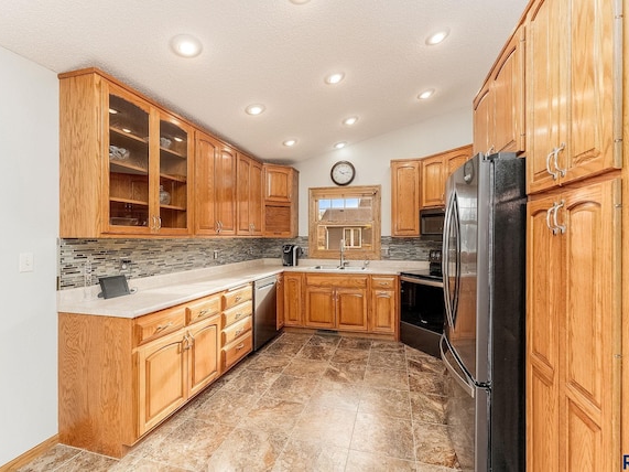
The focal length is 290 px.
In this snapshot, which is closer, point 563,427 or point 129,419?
point 563,427

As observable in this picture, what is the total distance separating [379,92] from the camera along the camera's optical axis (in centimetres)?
281

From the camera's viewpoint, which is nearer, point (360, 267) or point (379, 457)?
point (379, 457)

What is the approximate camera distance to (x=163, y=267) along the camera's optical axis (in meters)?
2.72

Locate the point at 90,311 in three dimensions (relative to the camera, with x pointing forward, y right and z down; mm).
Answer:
(1775, -1369, 463)

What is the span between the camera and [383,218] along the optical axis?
13.5 ft

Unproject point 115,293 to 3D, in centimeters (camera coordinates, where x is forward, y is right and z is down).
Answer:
(209, -144, 42)

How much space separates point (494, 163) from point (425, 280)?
2066mm

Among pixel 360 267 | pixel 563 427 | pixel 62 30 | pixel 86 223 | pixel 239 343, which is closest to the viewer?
pixel 563 427

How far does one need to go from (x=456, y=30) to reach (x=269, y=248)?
3.55 metres

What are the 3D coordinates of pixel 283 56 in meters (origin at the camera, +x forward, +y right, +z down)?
(2.00, -0.21, -1.25)

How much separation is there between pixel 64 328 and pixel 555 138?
9.13ft

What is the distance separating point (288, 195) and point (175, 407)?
2870mm

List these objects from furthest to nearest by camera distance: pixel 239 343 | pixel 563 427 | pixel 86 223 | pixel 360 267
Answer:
pixel 360 267
pixel 239 343
pixel 86 223
pixel 563 427

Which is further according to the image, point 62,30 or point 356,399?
point 356,399

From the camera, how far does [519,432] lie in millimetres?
1305

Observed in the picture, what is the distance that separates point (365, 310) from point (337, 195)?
173 centimetres

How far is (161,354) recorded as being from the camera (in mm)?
1880

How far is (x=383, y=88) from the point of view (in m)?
2.75

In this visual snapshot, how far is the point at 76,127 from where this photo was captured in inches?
71.3

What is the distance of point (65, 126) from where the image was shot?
6.00ft

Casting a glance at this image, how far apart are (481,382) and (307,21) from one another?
2.20 m

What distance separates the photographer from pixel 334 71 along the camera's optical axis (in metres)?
2.29
